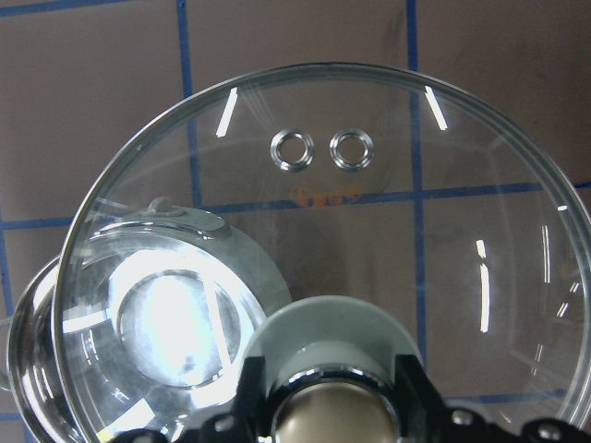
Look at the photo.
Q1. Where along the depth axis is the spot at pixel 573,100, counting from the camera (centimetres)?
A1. 44.2 centimetres

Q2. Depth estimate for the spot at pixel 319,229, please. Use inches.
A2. 17.3 inches

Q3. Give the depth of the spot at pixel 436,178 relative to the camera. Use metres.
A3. 0.431 metres

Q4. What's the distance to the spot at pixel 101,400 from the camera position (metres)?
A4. 0.197 metres

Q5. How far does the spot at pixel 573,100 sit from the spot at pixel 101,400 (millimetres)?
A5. 495 millimetres

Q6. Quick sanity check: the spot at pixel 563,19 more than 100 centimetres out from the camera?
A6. no

